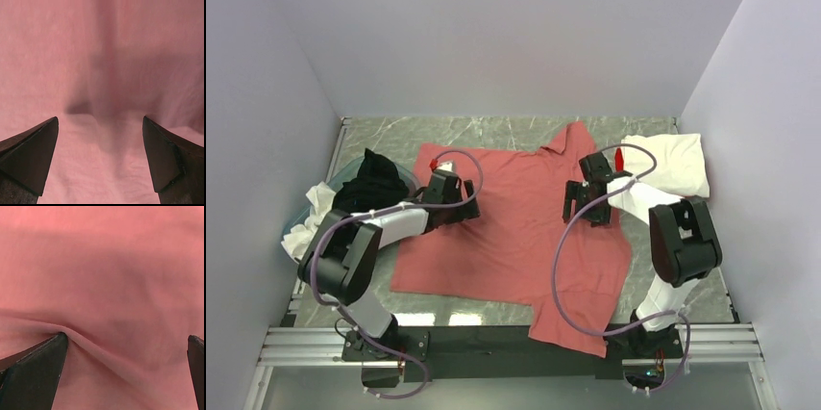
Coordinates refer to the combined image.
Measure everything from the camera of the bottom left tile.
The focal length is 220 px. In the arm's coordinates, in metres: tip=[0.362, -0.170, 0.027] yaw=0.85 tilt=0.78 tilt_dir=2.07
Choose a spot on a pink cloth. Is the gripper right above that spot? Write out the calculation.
Pink cloth: at (141, 260)
Where the gripper would land: (119, 334)
Offset right in the picture: about 0.015 m
Offset up in the picture: about 0.052 m
Picture right, in the arm's axes = (cos(yaw), sin(yaw)) = (cos(0.85), sin(0.85)) = (0.660, 0.751)
Picture up, in the arm's axes = (-sin(yaw), cos(yaw)) = (-0.751, 0.660)
Move = offset right * picture right + offset up * picture up = 0.015 * (0.660, 0.751) + 0.052 * (-0.751, 0.660) = (-0.029, 0.046) m
Target = tip + move = (0.362, -0.170) + (-0.029, 0.046) = (0.333, -0.124) m
Distance to move = sqrt((-0.029)^2 + 0.046^2) = 0.054 m
Lined up (within 0.02 m)? 0.054 >= 0.02, so no
